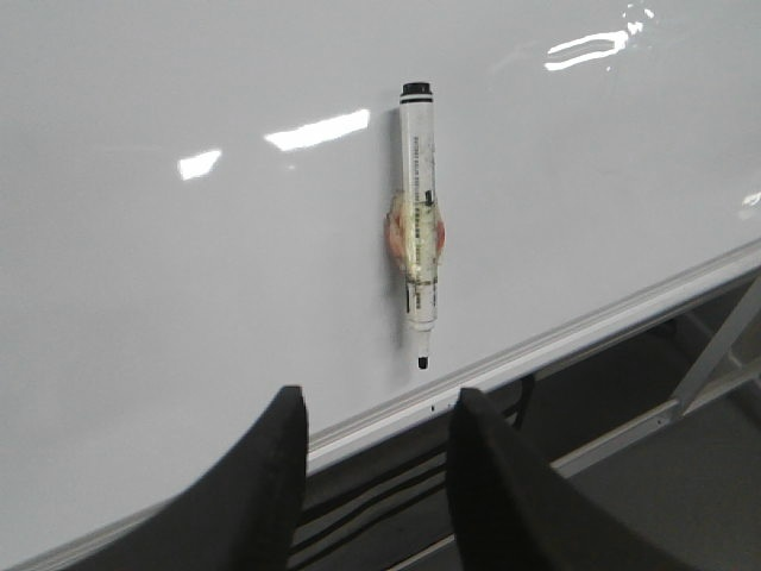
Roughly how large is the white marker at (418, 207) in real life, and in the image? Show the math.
True size: about 13.9 cm
Edges: (417, 82), (420, 368)
Size in the image = sqrt((420 - 417)^2 + (368 - 82)^2) = 286 px
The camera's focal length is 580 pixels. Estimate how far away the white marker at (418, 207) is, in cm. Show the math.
Distance = focal length * true size / size in the image = 580 * 13.9 / 286 = 28.2 cm
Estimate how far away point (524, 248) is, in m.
0.33
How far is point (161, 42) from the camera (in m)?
0.24
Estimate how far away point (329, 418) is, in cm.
30.4
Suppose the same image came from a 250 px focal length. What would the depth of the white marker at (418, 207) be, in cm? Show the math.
Distance = focal length * true size / size in the image = 250 * 13.9 / 286 = 12.2 cm
